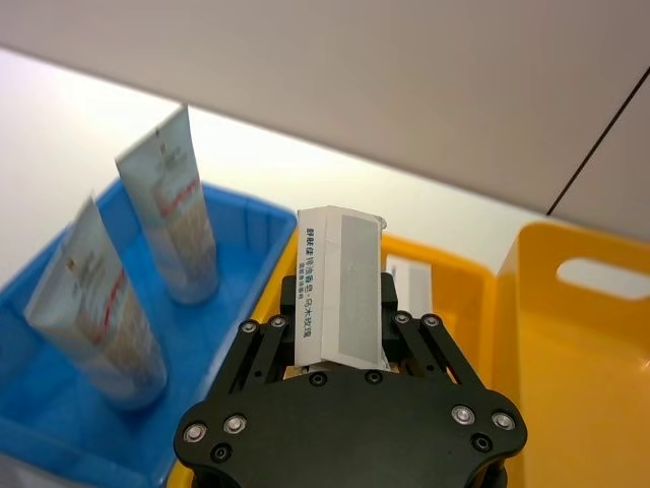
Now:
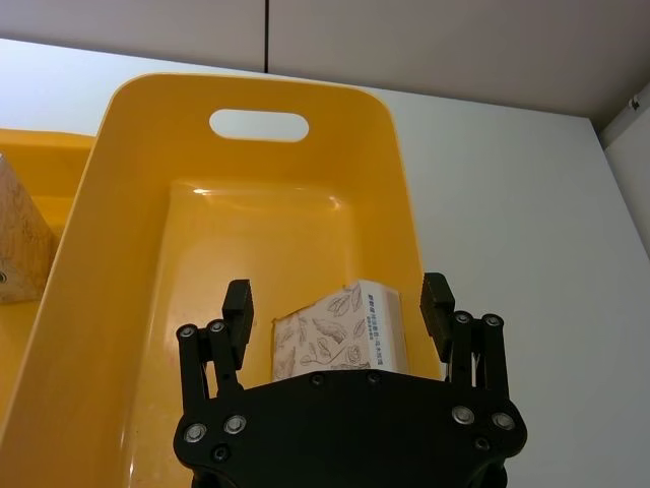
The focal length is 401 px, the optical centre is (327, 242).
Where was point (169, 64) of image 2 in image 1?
[467, 193]
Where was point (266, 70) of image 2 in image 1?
[547, 212]
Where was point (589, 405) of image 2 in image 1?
out of view
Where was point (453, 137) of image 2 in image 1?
out of view
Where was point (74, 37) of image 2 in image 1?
[394, 159]
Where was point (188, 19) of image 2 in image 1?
[503, 163]
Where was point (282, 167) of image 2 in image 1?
[601, 318]
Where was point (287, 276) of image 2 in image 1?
[606, 434]
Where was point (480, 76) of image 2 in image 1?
out of view
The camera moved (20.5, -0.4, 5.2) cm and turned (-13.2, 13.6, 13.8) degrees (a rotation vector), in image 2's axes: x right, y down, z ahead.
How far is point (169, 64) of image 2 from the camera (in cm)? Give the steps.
In image 1: (467, 193)
Lens distortion: small
Without the rotation = (467, 193) rotated by (13.2, -13.6, -13.8) degrees = (346, 78)
Disparity in x = 346 - 169 = 177 px
Pixels from centre = 346 - 327 = 19 px
Depth = (focal length * move right - pixels from centre * move ahead) / disparity = (401 * 20.5 - 19 * 5.2) / 177 = (8220.5 - 98.8) / 177 = 8121.7 / 177 = 45.9 cm
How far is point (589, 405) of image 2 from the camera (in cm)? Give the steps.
In image 1: out of view, so can't triangulate
Depth by eye ~ 35.4 cm
